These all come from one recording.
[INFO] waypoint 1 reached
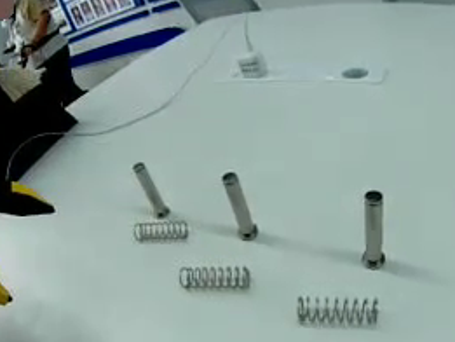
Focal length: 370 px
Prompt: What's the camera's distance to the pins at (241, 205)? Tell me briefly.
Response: 28cm or so.

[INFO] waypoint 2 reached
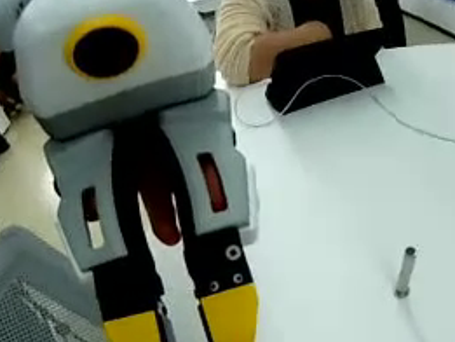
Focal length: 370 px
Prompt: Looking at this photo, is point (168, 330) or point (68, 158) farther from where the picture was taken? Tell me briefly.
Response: Probably point (68, 158).

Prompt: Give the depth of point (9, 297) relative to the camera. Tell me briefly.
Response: 26cm from the camera.

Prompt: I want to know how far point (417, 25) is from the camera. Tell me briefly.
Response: Depth: 309cm.

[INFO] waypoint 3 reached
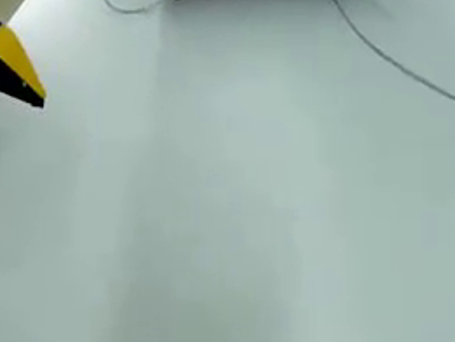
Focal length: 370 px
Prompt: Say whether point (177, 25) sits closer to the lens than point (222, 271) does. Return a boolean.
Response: False

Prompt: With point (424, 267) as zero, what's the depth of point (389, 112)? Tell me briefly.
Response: Point (389, 112) is farther by 7cm.

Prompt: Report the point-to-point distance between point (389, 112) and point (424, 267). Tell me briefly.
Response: Best guess: 12cm.

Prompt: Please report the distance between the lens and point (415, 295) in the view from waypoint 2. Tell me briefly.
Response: Close to 30cm.

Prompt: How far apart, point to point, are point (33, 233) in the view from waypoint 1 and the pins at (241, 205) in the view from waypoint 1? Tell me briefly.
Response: Around 29cm.

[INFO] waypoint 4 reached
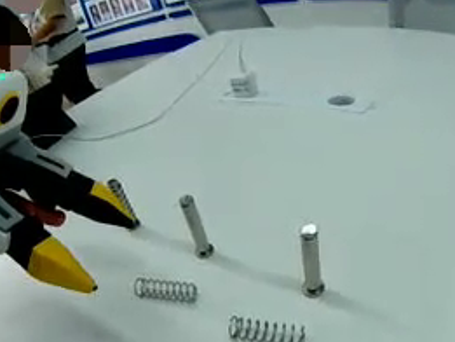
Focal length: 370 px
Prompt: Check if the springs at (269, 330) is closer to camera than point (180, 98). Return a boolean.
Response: True

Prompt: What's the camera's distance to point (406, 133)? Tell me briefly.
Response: About 42cm from the camera.

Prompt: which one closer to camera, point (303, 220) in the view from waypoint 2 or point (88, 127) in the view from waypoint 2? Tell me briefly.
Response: point (88, 127) in the view from waypoint 2

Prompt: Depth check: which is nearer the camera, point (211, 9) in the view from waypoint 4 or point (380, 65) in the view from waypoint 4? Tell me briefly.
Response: Point (380, 65) in the view from waypoint 4, I think.

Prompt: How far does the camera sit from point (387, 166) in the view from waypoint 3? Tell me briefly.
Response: 22cm, roughly.

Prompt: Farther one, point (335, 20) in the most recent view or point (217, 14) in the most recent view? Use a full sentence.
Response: The more distant is point (335, 20) in the most recent view.

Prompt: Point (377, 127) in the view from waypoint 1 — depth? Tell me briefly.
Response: 38cm from the camera.

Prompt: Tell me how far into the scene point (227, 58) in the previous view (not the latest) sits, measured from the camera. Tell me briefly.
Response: About 29cm from the camera.

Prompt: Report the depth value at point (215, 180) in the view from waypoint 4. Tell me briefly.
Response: It's about 42cm away.

